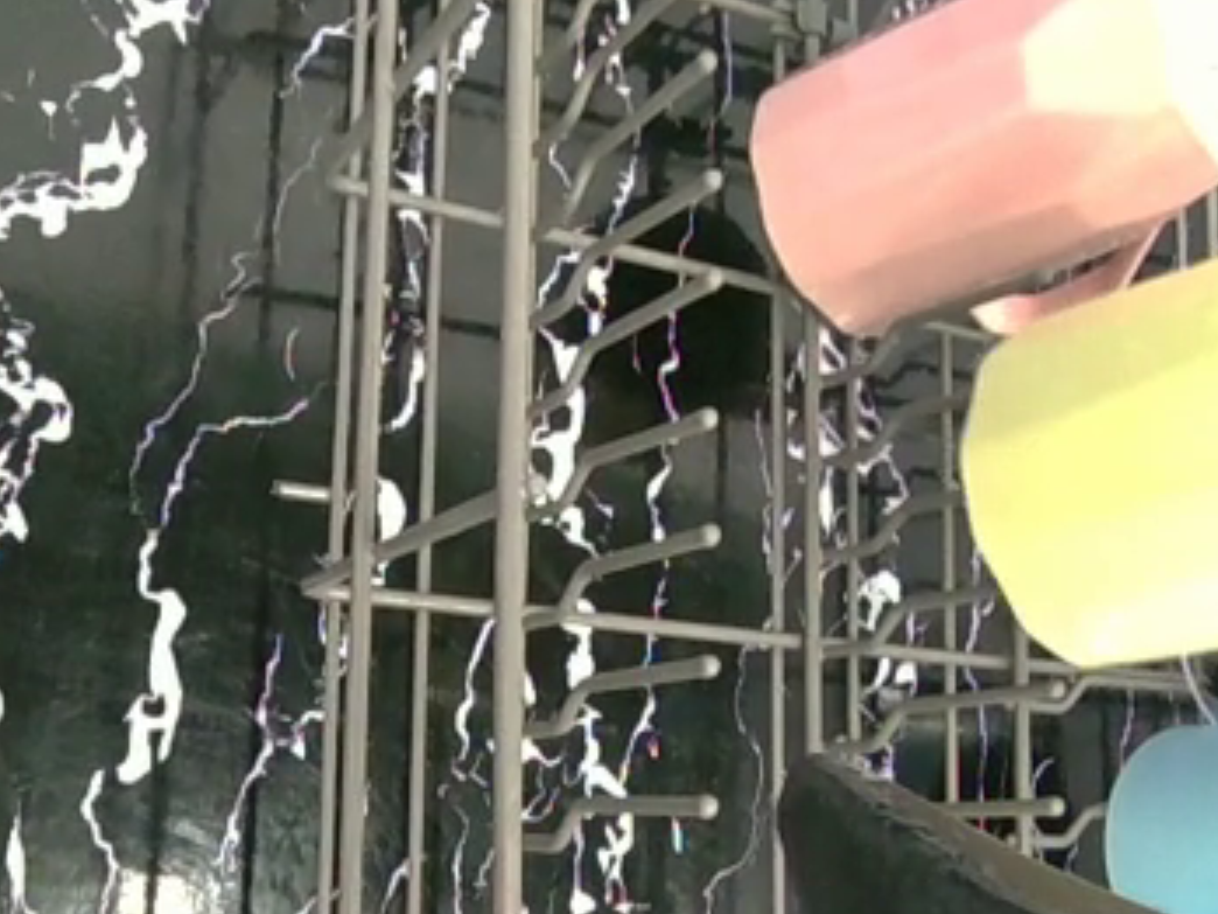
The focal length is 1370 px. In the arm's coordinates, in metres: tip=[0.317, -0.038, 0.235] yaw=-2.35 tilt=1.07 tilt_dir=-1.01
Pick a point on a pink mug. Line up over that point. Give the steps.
Pink mug: at (999, 110)
Going straight down, the gripper lands at: (69, 815)
Offset right in the picture ≈ 0.199 m
Offset up in the picture ≈ 0.176 m
Picture right, in the arm's axes = (cos(yaw), sin(yaw)) = (cos(-2.35), sin(-2.35)) = (-0.703, -0.711)
Picture up, in the arm's axes = (-sin(yaw), cos(yaw)) = (0.711, -0.703)
Move = offset right × picture right + offset up × picture up = 0.199 × (-0.703, -0.711) + 0.176 × (0.711, -0.703) = (-0.015, -0.265) m
New position = tip + move = (0.317, -0.038) + (-0.015, -0.265) = (0.302, -0.303) m
Distance to move = √((-0.015)² + (-0.265)²) = 0.265 m
Lined up before moving (within 0.02 m)? 0.265 ≥ 0.02, so no
